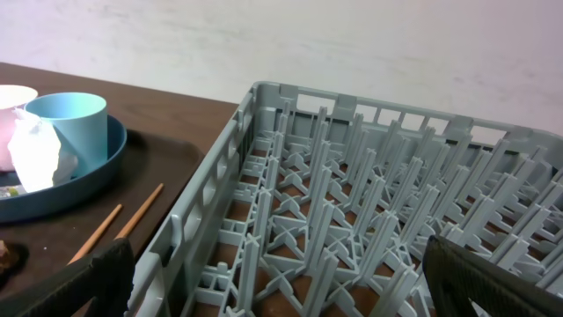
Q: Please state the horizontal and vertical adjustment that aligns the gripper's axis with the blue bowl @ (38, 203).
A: left: 224 mm, down: 77 mm
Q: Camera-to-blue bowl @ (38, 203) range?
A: ~262 mm
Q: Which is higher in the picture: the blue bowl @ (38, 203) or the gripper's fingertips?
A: the blue bowl @ (38, 203)
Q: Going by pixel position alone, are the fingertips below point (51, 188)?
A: yes
